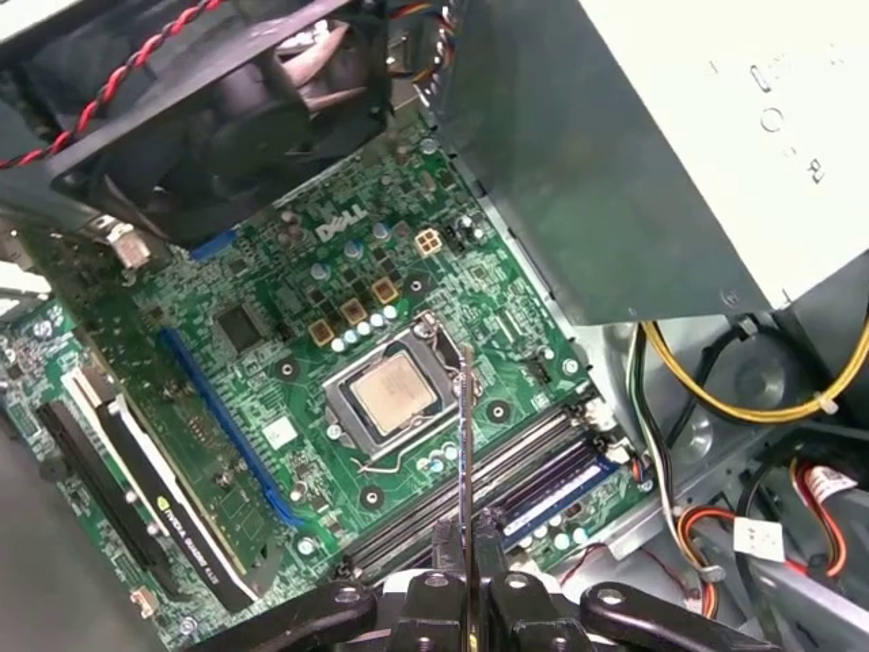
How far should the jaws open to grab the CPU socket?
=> 65 millimeters.
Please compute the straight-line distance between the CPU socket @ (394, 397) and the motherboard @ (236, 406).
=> 76 millimeters.
